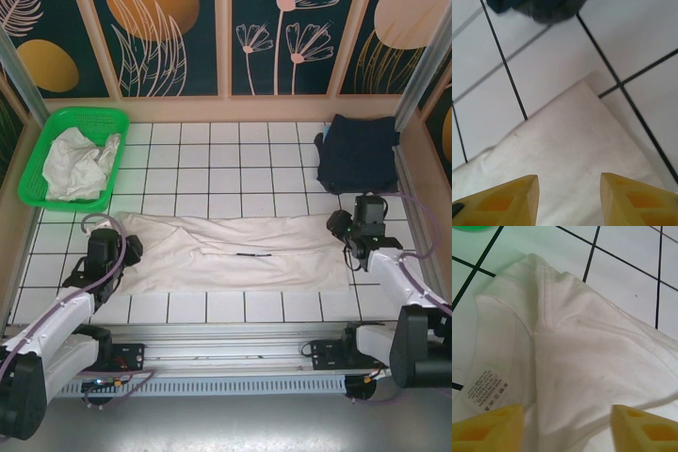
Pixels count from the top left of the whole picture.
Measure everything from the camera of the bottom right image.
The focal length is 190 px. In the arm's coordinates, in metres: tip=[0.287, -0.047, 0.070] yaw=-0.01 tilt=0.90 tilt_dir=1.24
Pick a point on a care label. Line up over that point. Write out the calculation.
Care label: pixel (487, 389)
Spot straight below the gripper: (537, 415)
Gap right in the image ≈ -0.038 m
Gap up in the image ≈ 0.018 m
Image right, in the arm's axes = (cos(yaw), sin(yaw)) = (cos(-0.01), sin(-0.01)) = (1.000, -0.010)
Image up, in the arm's axes = (-sin(yaw), cos(yaw)) = (0.010, 1.000)
Move = gap right × image right + gap up × image up = -0.038 × (1.000, -0.010) + 0.018 × (0.010, 1.000) = (-0.038, 0.018) m
New position = tip + move = (0.287, -0.047) + (-0.038, 0.018) = (0.249, -0.029) m
Distance to move = √((-0.038)² + 0.018²) = 0.042 m
Already lined up (within 0.02 m)? 0.042 ≥ 0.02, so no
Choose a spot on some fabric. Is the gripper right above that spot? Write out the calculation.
Fabric: pixel (569, 357)
Spot straight below the gripper: (537, 415)
Gap right in the image ≈ 0.028 m
Gap up in the image ≈ 0.049 m
Image right, in the arm's axes = (cos(yaw), sin(yaw)) = (cos(-0.01), sin(-0.01)) = (1.000, -0.010)
Image up, in the arm's axes = (-sin(yaw), cos(yaw)) = (0.010, 1.000)
Move = gap right × image right + gap up × image up = 0.028 × (1.000, -0.010) + 0.049 × (0.010, 1.000) = (0.028, 0.049) m
New position = tip + move = (0.287, -0.047) + (0.028, 0.049) = (0.315, 0.002) m
Distance to move = √(0.028² + 0.049²) = 0.056 m
Lined up (within 0.02 m)? 0.056 ≥ 0.02, so no
